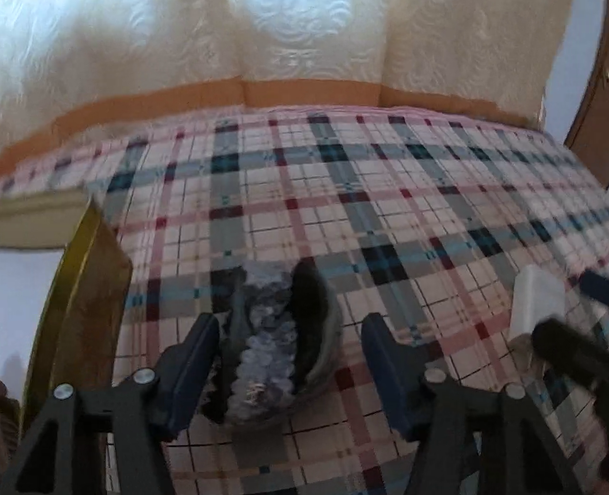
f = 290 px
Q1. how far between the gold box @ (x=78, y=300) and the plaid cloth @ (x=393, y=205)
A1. About 185 millimetres.

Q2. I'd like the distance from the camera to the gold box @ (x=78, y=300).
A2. About 85 millimetres.

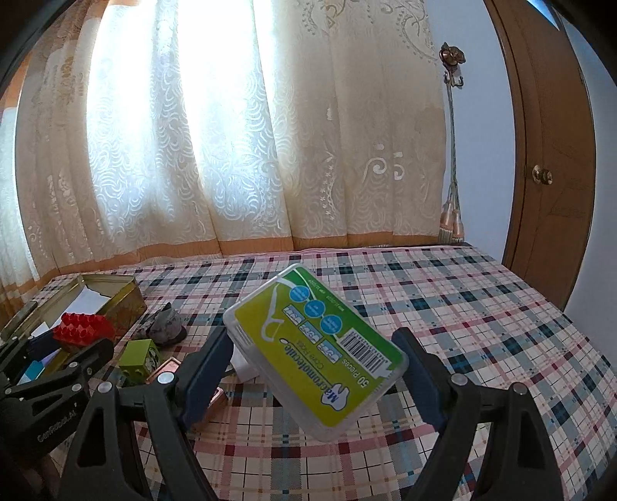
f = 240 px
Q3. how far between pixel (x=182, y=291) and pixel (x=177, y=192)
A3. About 183 millimetres.

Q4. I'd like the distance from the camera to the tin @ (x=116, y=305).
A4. About 226 millimetres.

